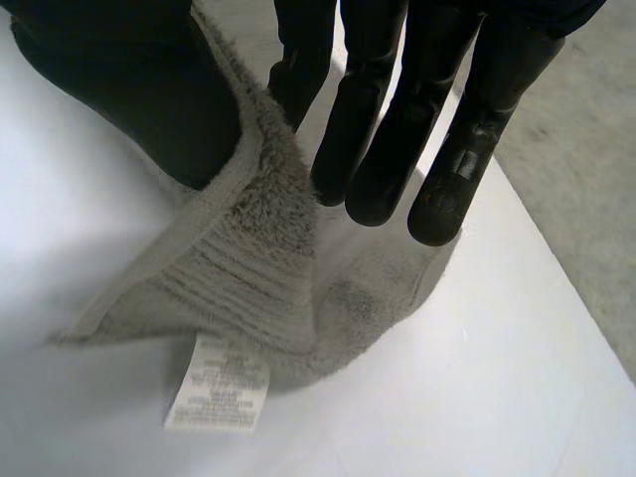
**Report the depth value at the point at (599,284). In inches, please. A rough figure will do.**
23 inches

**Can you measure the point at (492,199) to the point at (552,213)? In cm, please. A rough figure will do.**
13 centimeters

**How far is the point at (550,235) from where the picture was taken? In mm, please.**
614 millimeters

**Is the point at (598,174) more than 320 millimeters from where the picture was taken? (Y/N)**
Y

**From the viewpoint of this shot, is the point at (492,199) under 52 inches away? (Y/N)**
Y

